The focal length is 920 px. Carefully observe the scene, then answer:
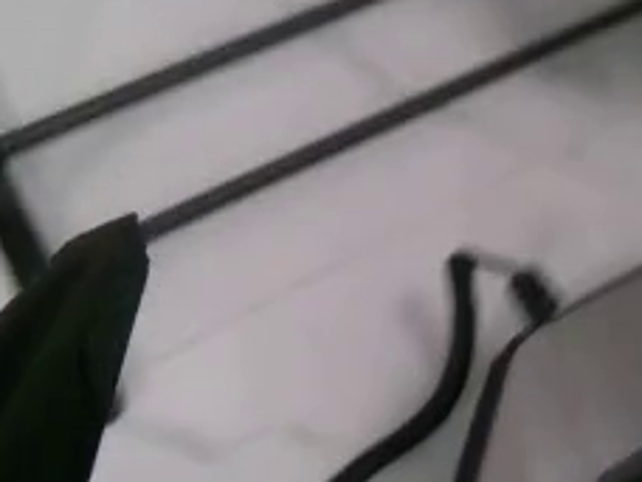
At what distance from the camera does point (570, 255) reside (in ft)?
2.702

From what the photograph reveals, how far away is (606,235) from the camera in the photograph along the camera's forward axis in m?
0.832

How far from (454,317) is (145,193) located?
0.306 metres

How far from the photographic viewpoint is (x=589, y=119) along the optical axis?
35.05 inches

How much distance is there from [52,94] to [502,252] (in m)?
0.456

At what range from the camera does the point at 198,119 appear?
0.896 metres

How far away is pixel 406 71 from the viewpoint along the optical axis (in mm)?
919

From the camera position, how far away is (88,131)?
89.3 cm

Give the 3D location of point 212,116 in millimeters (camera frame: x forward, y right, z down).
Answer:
(898, -101, -119)

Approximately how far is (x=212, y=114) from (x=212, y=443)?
32.2cm

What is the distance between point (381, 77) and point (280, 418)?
359 mm

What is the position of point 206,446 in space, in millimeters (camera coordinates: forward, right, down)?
(752, -91, 167)

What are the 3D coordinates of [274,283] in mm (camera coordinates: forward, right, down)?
(817, -39, 37)

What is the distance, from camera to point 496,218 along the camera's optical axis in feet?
2.764

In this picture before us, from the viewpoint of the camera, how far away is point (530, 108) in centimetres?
89.6

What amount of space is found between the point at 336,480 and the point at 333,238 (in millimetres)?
220

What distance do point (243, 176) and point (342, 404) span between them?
0.238m

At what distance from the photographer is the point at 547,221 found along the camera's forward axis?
840 millimetres
